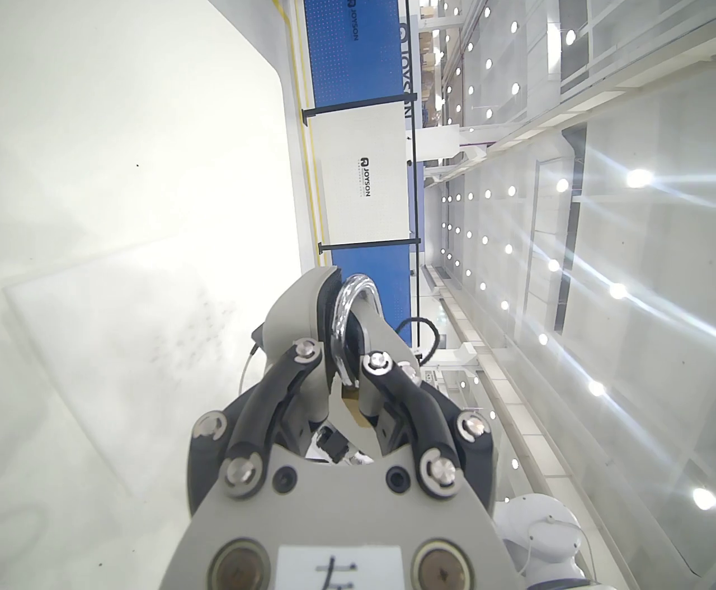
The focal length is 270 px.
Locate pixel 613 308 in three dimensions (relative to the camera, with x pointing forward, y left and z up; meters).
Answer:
(3.156, -3.313, -0.169)

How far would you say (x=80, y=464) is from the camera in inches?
6.81

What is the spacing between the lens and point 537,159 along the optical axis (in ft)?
13.512

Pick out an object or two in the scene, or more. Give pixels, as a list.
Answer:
- curved polished-steel shackle (350, 301)

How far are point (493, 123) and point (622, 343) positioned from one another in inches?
165.09

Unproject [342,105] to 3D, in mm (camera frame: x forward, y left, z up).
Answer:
(2577, 58, 1873)

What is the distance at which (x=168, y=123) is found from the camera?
253mm

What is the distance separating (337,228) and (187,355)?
287.6 centimetres

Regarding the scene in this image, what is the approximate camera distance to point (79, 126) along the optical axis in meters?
0.171

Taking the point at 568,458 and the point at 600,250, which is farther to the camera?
the point at 568,458

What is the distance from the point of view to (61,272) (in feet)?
0.542

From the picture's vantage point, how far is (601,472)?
10.606ft

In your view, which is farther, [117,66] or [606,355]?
[606,355]

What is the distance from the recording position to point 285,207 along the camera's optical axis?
0.551 meters

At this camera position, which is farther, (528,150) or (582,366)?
(528,150)

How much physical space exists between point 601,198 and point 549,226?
2.915 ft

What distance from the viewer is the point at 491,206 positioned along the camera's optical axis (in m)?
5.382

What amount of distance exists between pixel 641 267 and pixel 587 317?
0.971 m
